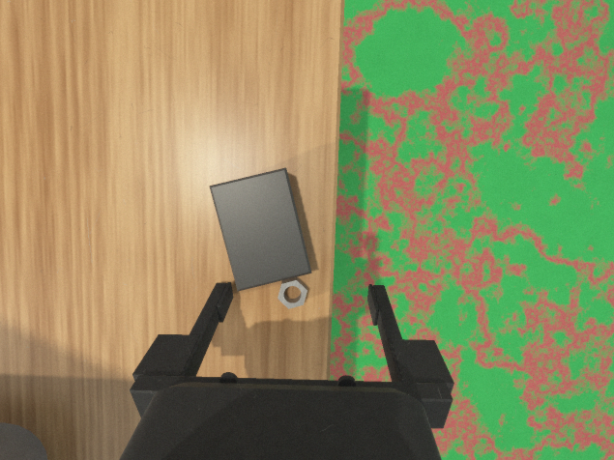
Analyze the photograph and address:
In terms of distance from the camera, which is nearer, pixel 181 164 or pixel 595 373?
pixel 181 164

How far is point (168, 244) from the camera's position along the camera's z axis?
14.1cm

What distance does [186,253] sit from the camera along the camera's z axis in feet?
0.467

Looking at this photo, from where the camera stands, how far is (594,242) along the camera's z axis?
3.032ft

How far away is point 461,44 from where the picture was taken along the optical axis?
0.849 meters

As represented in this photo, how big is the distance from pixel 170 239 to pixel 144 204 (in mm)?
21

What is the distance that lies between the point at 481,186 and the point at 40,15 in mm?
1005

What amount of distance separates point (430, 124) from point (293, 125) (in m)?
0.862

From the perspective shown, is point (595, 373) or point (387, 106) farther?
point (595, 373)

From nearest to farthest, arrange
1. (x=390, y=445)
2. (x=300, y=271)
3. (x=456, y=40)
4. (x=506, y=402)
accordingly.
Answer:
(x=390, y=445) < (x=300, y=271) < (x=456, y=40) < (x=506, y=402)

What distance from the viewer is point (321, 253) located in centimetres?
14.5

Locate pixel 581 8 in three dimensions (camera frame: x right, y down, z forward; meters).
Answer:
(0.812, -0.658, 0.856)

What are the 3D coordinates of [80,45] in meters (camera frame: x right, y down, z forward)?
(-0.104, -0.084, 0.131)

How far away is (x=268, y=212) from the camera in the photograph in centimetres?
12.3

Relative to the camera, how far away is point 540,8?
33.47 inches

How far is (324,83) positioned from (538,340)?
1180mm

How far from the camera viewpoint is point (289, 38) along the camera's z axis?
0.135 metres
